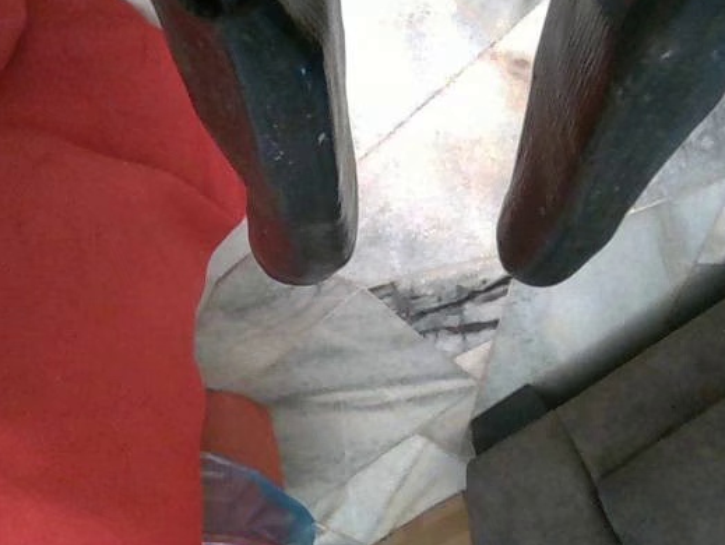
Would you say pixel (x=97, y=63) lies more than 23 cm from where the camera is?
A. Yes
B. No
A
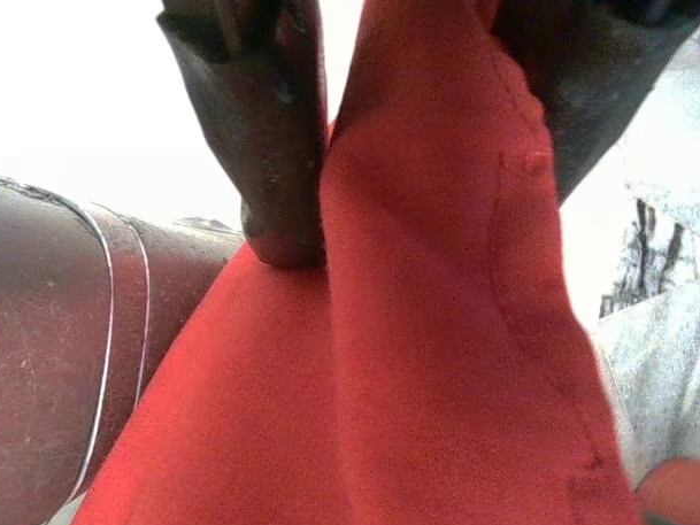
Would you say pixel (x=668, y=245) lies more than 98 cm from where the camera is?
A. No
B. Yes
A
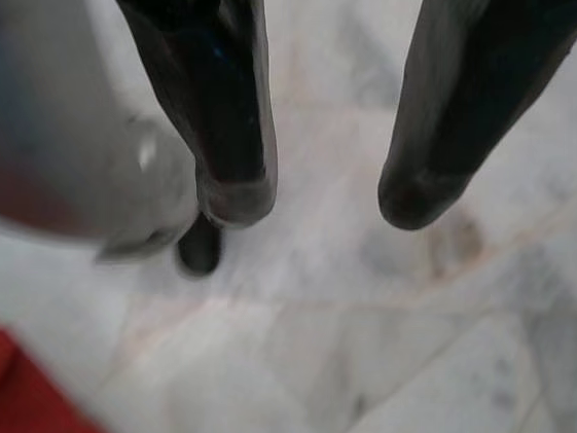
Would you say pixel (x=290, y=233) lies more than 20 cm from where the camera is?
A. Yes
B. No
A
